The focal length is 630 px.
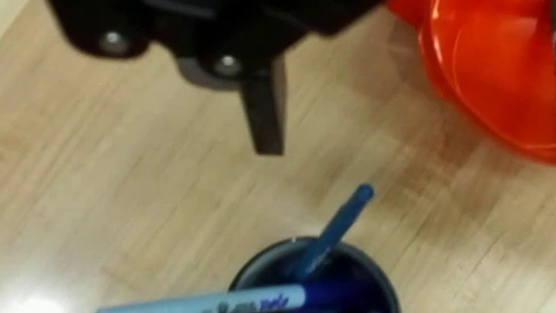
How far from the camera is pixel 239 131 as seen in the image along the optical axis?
0.295 meters

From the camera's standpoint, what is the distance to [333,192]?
0.288 metres

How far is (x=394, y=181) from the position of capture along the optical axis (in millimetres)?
279

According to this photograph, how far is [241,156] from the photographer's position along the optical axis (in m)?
0.294

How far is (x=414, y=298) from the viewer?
27.1cm

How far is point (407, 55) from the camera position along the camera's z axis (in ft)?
0.951
